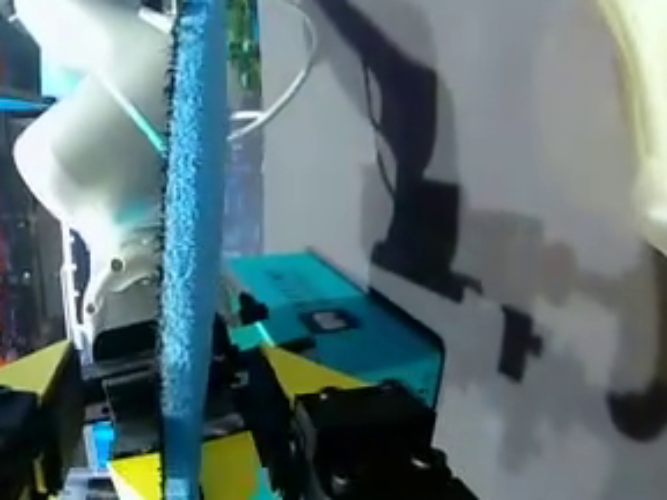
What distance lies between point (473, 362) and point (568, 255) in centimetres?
13.6

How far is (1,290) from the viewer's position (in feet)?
17.783

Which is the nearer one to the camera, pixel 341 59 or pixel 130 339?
pixel 130 339

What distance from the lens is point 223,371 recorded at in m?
0.205

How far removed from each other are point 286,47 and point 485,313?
0.574 meters

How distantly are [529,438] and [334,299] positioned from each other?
0.954ft

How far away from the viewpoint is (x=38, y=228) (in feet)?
17.851

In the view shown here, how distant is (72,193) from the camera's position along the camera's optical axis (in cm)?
30.7

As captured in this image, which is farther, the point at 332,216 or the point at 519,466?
the point at 332,216

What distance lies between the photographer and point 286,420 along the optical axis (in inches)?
3.61

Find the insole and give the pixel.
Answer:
[193,128]

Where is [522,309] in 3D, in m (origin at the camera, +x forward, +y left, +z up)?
(0.339, -0.140, -0.046)

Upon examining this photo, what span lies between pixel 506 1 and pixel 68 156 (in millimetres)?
334

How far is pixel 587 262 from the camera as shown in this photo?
28.0 centimetres

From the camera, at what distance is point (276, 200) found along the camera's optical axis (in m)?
0.905

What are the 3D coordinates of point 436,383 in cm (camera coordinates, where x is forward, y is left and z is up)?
(43.9, -10.0, -12.3)

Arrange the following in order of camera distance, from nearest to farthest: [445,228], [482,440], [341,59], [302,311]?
[482,440] → [445,228] → [302,311] → [341,59]

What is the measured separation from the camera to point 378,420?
0.291 ft
